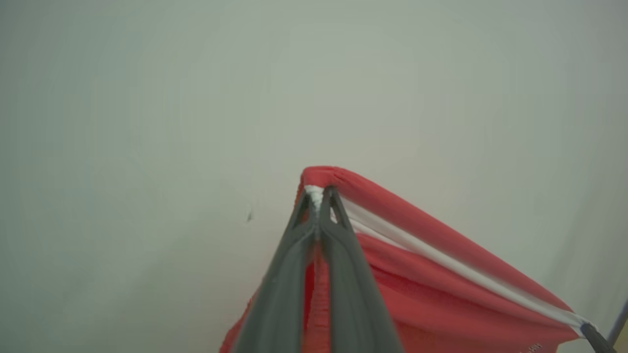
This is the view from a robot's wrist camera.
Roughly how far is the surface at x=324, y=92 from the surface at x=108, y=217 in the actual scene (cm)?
~28.2 cm

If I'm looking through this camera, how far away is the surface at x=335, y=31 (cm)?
~32.8 cm

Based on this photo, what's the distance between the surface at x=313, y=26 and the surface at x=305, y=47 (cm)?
~3.3 cm

